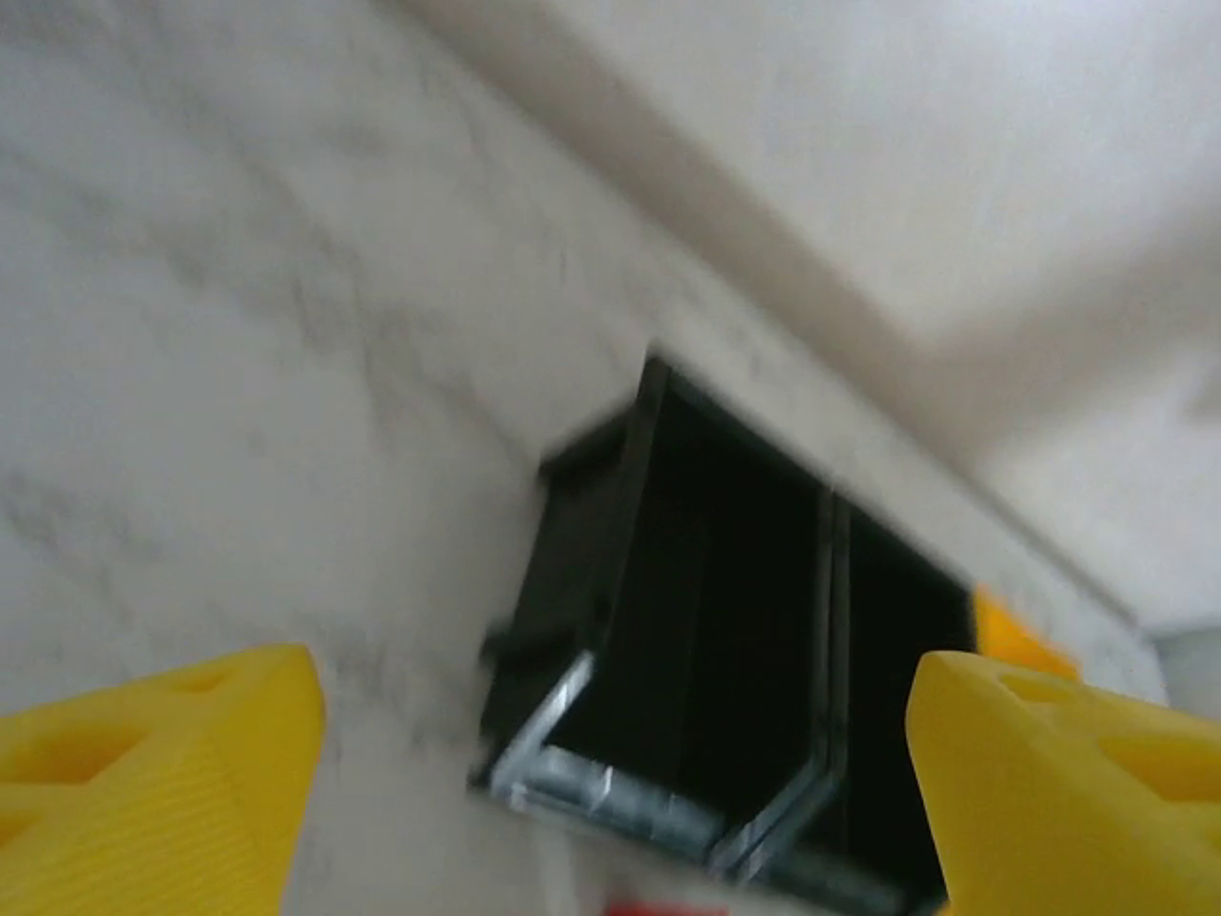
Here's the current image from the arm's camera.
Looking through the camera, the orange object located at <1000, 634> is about 43 centimetres away.
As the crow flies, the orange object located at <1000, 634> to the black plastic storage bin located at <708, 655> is 20 centimetres.
